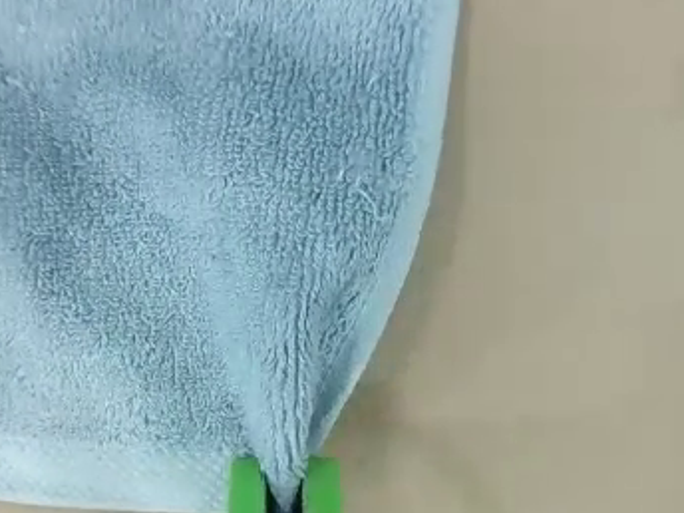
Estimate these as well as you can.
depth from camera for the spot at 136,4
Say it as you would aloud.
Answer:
one hundred thirty-five millimetres
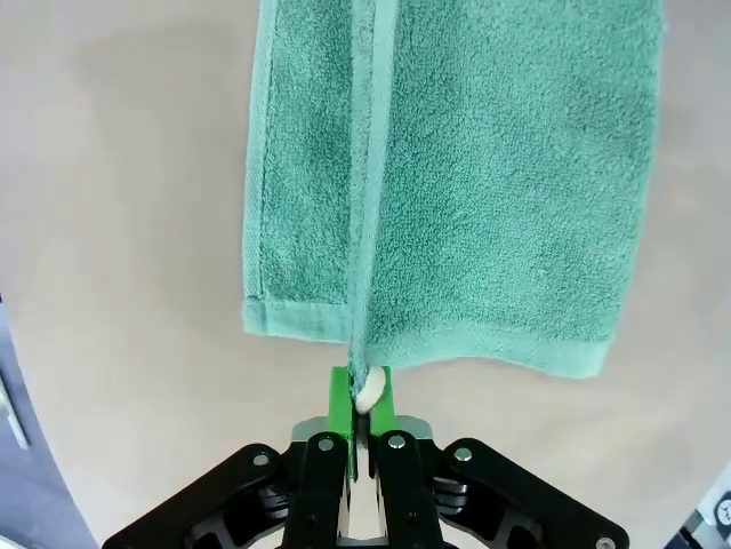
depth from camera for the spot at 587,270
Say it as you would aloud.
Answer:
one hundred seventy-eight millimetres
